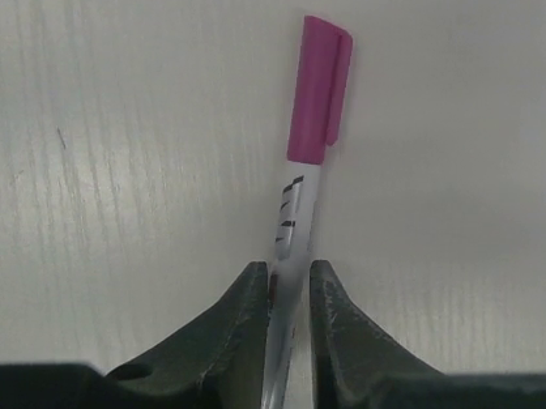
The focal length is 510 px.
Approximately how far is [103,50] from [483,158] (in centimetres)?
11.8

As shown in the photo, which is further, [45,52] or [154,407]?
[45,52]

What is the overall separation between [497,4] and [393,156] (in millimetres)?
56

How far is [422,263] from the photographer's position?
0.16 meters

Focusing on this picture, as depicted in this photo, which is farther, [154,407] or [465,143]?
[465,143]

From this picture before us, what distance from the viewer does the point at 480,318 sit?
0.529 ft

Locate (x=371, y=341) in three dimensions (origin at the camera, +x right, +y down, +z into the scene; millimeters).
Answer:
(18, 25, 91)

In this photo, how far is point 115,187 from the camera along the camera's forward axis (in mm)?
152

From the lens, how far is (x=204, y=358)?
0.08 meters

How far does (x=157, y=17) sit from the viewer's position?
14.6 centimetres

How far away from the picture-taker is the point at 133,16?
0.478ft

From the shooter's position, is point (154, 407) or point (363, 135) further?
point (363, 135)

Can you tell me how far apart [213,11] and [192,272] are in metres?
0.08

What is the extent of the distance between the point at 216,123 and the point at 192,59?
19 mm

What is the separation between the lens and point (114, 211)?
0.502ft

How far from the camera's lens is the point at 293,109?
0.15 m

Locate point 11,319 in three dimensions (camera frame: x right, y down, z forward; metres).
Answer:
(-0.076, 0.034, 0.156)

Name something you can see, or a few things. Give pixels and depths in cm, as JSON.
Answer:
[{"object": "silver pen", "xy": [291, 214], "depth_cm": 14.9}, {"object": "purple pen cap", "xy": [320, 88], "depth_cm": 14.2}]
